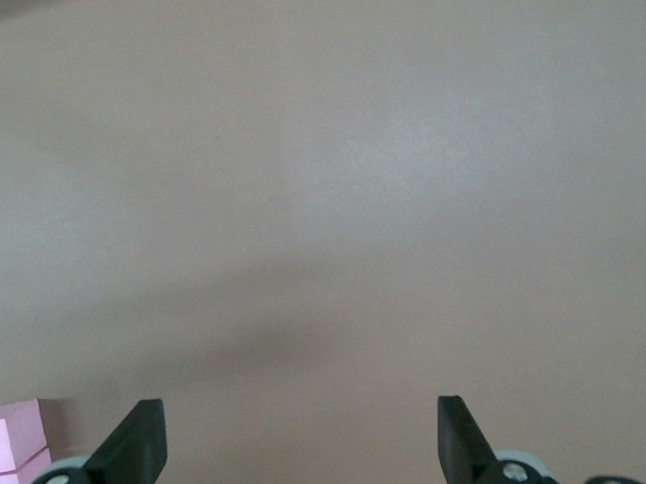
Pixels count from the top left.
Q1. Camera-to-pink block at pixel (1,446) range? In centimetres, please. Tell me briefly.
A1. The depth is 52.8 cm.

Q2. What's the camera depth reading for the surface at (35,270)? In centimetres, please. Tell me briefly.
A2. Depth: 59.6 cm.

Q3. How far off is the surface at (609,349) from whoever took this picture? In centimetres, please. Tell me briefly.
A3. About 57.5 cm.

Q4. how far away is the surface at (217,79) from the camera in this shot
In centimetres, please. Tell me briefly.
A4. About 56.5 cm from the camera.

